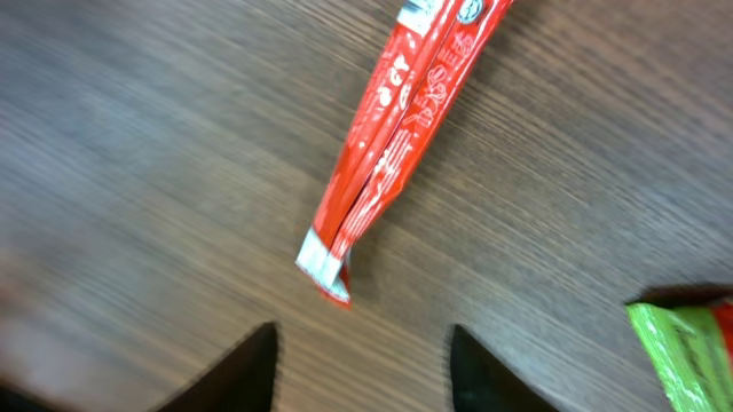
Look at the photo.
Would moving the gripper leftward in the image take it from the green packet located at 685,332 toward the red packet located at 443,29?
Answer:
Yes
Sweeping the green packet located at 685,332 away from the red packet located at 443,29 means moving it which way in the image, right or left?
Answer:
Right
